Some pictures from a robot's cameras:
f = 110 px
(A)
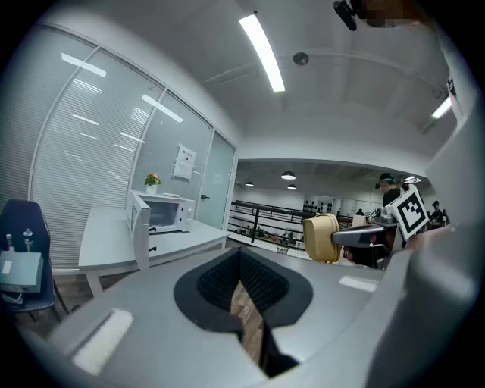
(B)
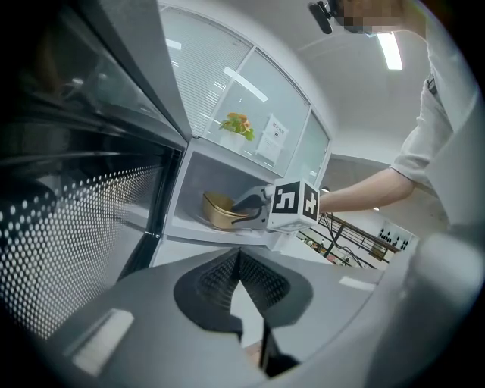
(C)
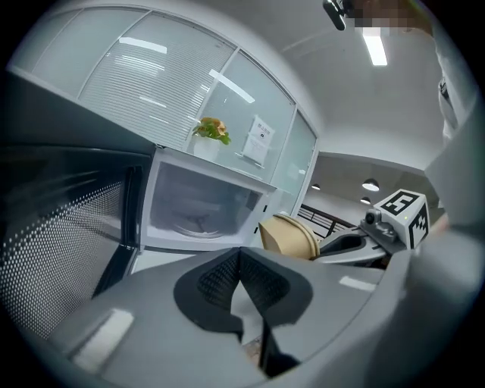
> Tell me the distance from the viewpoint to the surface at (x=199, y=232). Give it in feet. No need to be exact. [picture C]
1 foot.
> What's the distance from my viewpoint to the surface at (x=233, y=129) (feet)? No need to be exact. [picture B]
1 foot.
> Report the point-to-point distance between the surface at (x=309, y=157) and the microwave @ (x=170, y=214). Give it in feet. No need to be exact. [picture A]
9 feet.
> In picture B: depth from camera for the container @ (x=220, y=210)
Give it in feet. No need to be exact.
1 foot.
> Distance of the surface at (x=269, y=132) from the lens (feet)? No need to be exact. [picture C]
4 feet.
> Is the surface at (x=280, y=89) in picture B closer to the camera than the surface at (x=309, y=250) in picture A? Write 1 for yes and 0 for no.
0
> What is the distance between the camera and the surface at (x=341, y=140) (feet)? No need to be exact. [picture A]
6 feet.
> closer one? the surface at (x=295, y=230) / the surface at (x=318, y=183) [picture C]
The surface at (x=295, y=230).
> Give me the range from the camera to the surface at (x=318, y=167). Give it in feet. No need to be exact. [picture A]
15 feet.
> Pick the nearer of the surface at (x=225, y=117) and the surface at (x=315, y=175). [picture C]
The surface at (x=225, y=117).
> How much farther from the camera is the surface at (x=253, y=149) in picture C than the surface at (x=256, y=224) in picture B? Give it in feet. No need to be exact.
3 feet.
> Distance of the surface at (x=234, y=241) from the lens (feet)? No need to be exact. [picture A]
9 feet.
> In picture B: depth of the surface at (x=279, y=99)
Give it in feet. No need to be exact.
3 feet.
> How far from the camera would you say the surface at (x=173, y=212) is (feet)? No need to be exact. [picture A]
3 feet.
